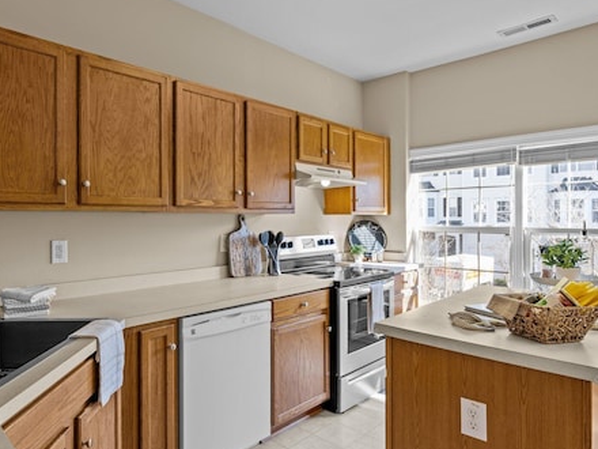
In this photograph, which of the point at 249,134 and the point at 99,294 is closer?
the point at 99,294

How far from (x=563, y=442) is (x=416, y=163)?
10.3 ft

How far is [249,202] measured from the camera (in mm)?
2697

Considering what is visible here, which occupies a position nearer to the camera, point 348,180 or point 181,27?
point 181,27

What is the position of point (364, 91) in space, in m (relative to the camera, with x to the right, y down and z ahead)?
(0.66, -1.37, 4.40)

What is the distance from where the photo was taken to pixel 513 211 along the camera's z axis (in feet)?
12.1

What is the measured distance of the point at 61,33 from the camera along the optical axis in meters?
2.08

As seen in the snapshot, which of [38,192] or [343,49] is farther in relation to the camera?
[343,49]

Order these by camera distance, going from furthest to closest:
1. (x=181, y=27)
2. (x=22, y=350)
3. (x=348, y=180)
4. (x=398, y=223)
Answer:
(x=398, y=223) > (x=348, y=180) > (x=181, y=27) > (x=22, y=350)

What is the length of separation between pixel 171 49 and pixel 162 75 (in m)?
0.55

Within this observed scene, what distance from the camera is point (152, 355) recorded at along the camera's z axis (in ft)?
5.93

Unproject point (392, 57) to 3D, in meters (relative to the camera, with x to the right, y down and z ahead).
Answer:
(0.80, -1.47, 3.77)

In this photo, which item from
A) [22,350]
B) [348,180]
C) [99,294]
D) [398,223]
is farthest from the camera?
[398,223]

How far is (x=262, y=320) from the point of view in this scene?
2.31 m

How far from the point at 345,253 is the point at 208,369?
2.31 meters

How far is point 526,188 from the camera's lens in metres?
3.64

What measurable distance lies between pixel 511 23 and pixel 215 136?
235cm

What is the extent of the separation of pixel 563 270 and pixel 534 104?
1792 mm

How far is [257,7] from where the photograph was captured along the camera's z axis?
2762 millimetres

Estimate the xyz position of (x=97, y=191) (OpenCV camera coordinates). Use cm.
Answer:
(-97, -16, 190)

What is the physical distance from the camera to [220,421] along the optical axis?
2.10m

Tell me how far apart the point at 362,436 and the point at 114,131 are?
2.28m

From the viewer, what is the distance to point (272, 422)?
2.40 metres
